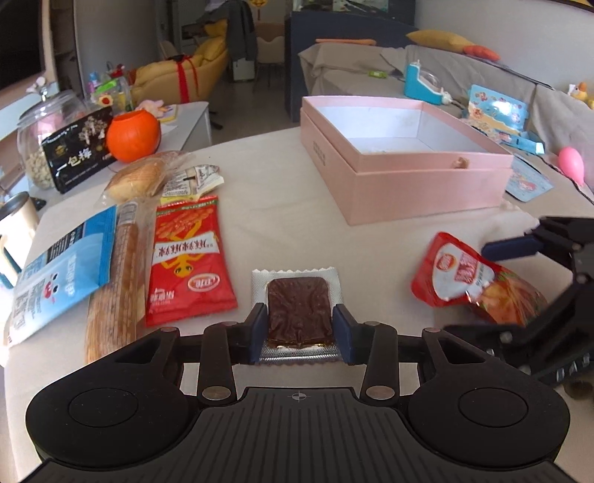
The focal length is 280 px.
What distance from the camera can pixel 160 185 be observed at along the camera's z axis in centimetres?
25.7

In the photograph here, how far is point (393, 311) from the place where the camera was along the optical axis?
16.9cm

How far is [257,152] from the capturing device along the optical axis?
346 mm

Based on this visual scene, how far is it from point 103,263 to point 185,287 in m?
0.061

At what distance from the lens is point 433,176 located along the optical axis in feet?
0.704

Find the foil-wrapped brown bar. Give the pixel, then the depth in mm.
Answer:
(298, 308), 151 mm

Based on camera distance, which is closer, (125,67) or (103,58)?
(103,58)

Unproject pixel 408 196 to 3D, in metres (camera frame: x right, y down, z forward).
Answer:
(0.095, -0.041, 0.224)

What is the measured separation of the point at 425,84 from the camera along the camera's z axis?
0.925 meters

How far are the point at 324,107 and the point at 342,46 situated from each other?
1.602 meters

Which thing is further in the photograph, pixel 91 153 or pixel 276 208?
pixel 91 153

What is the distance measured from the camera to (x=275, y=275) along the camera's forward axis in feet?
0.590

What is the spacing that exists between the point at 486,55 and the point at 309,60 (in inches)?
45.21

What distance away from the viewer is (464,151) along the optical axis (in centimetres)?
30.2

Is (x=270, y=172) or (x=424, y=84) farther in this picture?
(x=424, y=84)

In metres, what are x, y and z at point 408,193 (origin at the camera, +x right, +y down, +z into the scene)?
(0.094, -0.044, 0.222)

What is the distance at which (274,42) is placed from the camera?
7.807ft

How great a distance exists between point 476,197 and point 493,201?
36mm
